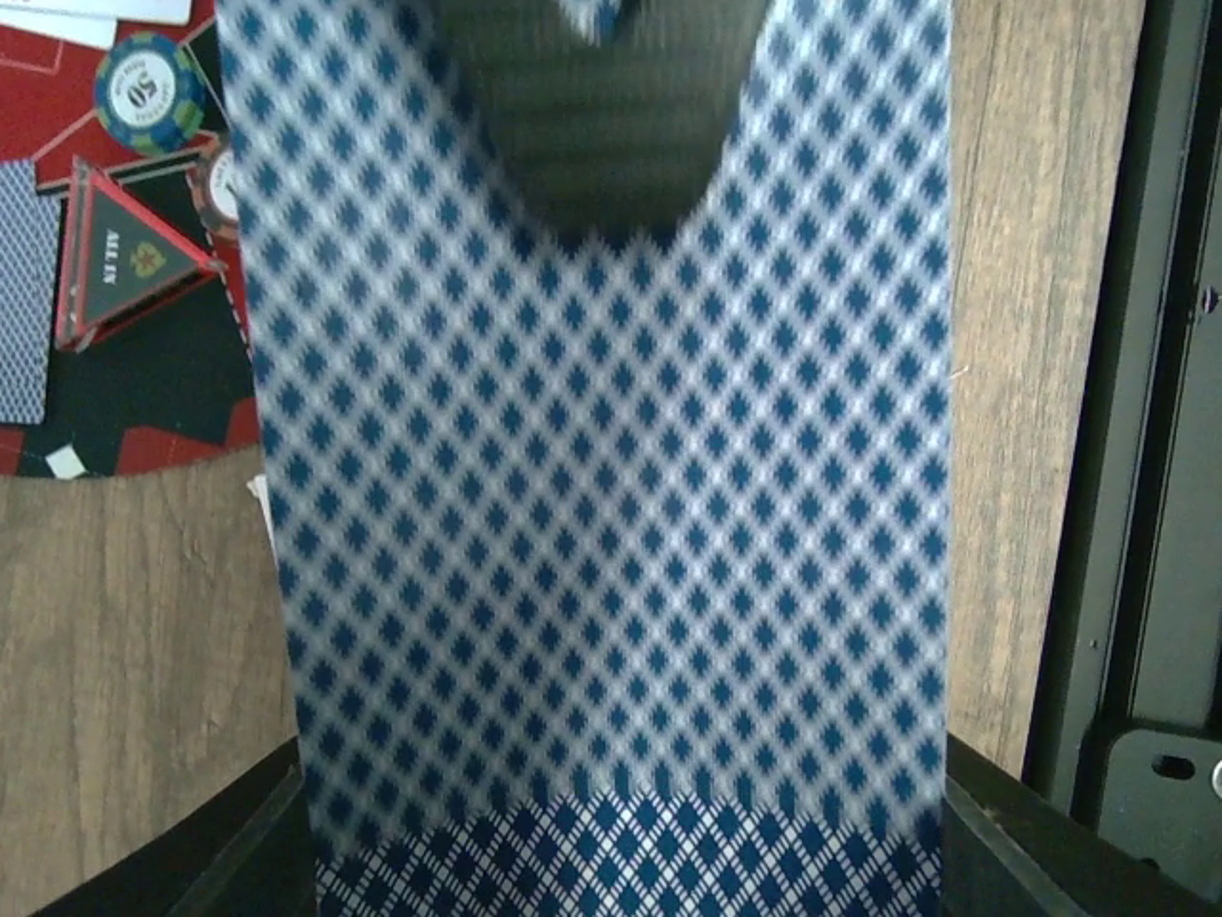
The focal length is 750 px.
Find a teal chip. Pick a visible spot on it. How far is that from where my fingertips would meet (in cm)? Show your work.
Where the fingertips would meet: pixel (623, 737), depth ≈ 9.5 cm
Teal chip: pixel (149, 92), depth ≈ 26.0 cm
Forward = object depth - fingertip depth = 26.0 - 9.5 = 16.5 cm
Right of the fingertips ≈ -16.6 cm
Down from the fingertips ≈ -16.6 cm
Total distance = √(forward² + right² + down²) = √(16.5² + (-16.6)² + (-16.6)²) = 28.7 cm
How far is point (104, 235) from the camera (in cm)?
26.7
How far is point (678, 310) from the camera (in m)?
0.064
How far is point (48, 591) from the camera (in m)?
0.281
